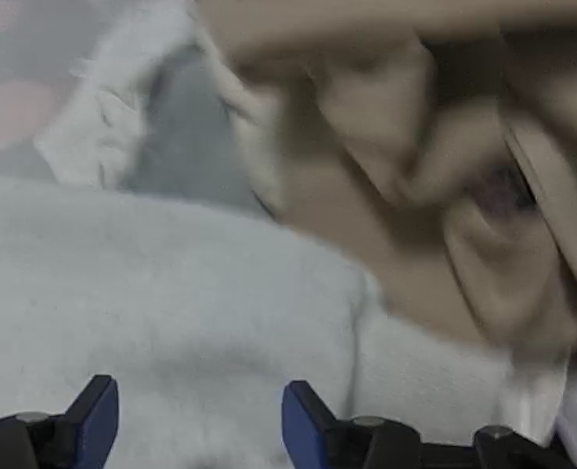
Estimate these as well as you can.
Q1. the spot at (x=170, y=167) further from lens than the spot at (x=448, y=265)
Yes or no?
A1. Yes

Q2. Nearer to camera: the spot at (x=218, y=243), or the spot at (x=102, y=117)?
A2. The spot at (x=218, y=243)

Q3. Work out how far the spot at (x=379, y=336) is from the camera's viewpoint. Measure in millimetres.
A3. 234 mm

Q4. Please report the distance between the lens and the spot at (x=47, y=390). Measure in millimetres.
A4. 269 mm

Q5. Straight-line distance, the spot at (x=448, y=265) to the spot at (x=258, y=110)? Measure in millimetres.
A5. 114 mm

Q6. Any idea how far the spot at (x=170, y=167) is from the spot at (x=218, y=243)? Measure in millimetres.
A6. 100 mm

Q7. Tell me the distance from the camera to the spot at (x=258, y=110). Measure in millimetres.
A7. 274 mm

